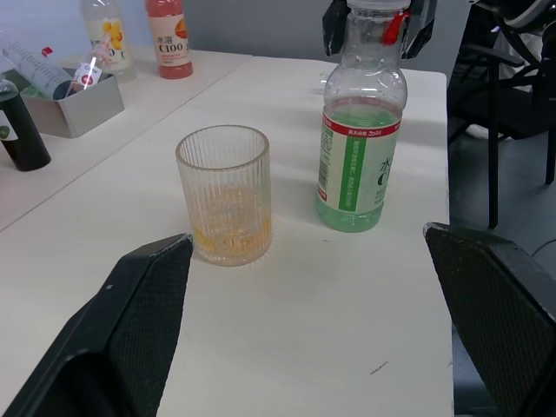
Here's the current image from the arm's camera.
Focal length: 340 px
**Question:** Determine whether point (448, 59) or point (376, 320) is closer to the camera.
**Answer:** Point (376, 320).

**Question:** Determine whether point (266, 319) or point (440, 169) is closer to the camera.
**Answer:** Point (266, 319).

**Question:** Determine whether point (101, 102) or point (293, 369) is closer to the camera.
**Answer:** Point (293, 369).

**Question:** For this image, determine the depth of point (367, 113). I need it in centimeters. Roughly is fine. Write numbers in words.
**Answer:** Twenty-four centimetres.

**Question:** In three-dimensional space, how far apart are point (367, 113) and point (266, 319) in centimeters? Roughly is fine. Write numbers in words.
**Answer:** Sixteen centimetres.

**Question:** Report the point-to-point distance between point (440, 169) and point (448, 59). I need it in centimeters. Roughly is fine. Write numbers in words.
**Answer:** Forty-one centimetres.

